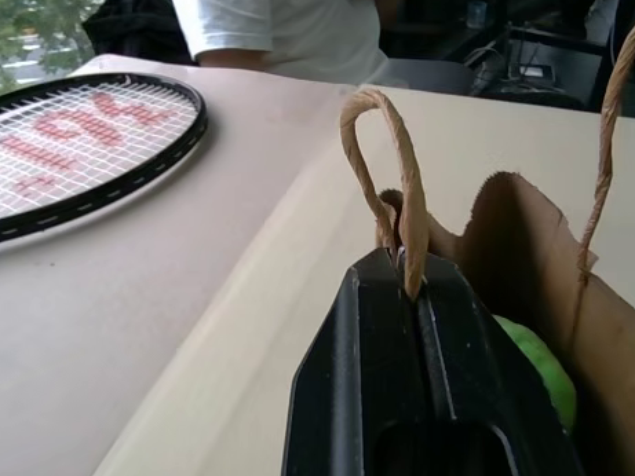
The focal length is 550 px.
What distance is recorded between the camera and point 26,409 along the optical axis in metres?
0.309

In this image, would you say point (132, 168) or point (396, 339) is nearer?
point (396, 339)

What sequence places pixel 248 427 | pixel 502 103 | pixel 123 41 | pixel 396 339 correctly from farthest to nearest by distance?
1. pixel 123 41
2. pixel 502 103
3. pixel 248 427
4. pixel 396 339

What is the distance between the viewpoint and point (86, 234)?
1.418 feet

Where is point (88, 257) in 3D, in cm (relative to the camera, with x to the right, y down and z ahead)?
(-17.0, 1.5, 41.1)

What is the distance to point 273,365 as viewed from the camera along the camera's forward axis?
0.331 metres

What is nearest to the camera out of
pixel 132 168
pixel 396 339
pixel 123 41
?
pixel 396 339

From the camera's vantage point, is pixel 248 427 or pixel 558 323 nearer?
pixel 558 323

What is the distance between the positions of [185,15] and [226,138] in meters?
0.377

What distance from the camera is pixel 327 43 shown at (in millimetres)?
904

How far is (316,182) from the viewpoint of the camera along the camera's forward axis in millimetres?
481

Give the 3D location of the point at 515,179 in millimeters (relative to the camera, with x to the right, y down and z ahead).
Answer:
(73, -22, 197)

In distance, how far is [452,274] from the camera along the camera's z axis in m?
0.078

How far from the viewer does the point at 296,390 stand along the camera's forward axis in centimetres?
6.6

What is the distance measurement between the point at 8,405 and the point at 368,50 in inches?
32.12

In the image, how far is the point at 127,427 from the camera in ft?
0.985

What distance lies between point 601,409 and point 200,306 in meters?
0.264

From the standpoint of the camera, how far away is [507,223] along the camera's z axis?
205 millimetres

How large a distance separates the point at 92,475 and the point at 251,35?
0.689 meters

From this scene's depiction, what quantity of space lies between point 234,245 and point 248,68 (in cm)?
49.2

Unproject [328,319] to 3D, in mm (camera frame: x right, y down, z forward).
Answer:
(1, 11, 74)

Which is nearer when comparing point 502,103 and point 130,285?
point 130,285

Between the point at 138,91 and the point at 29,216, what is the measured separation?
9.90 inches
